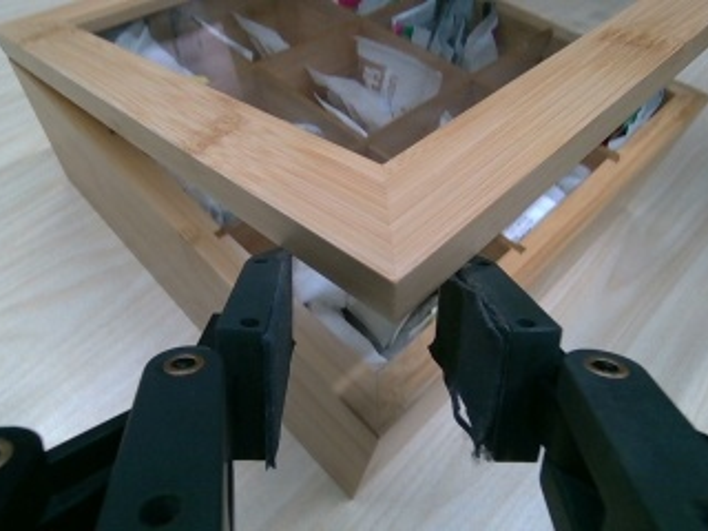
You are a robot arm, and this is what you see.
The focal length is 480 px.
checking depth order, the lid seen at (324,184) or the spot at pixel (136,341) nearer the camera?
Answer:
the lid seen at (324,184)
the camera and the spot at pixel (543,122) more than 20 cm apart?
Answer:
no
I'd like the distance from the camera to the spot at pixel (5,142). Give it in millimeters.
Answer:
278 mm
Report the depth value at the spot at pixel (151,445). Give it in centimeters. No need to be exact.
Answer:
5 cm
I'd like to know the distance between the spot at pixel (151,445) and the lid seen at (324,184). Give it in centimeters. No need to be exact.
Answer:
6 cm
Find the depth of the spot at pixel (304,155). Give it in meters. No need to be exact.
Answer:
0.10 m
